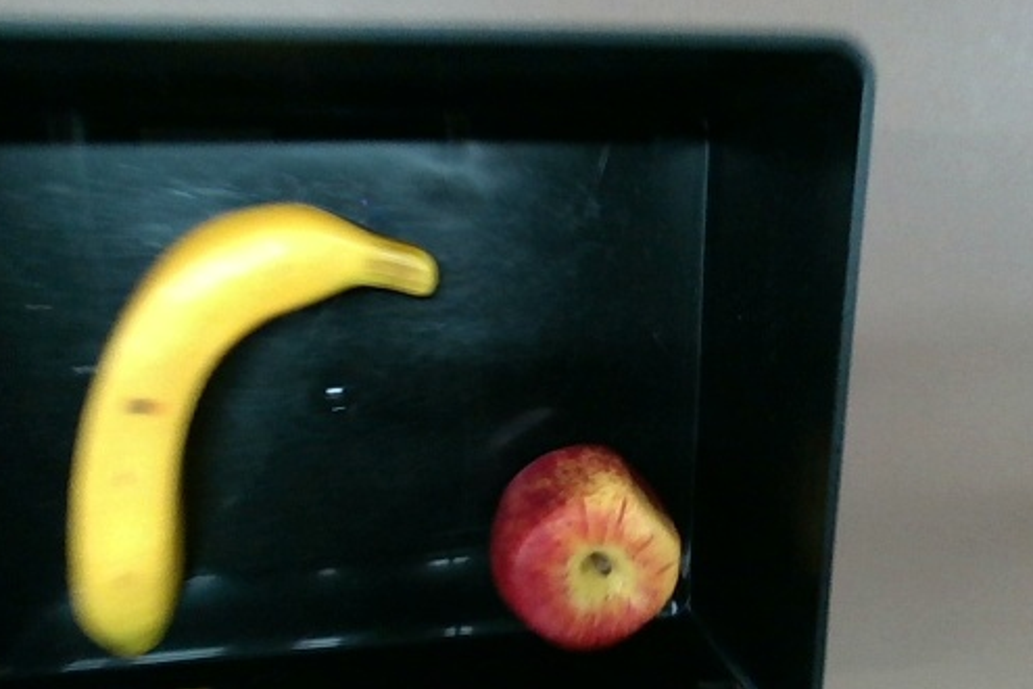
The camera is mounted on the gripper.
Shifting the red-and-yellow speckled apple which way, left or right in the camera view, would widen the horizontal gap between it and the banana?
right
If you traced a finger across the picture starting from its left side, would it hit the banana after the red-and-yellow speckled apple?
no
